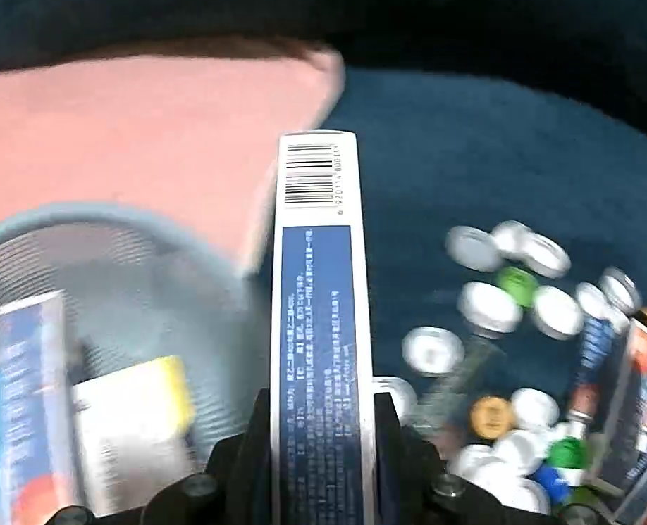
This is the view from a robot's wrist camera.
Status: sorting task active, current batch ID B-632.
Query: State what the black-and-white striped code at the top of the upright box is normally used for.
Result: Scanning to identify the product
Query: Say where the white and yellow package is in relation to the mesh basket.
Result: The white and yellow package is in the mesh basket.
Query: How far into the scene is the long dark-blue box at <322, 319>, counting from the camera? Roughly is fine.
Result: The distance from the camera to the long dark-blue box at <322, 319> is 0.11 m.
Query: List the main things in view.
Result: Boxes, mesh basket, pink cloth, bottle caps, dark blue fabric, black gripper
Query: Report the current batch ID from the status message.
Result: The current batch ID is B-632.
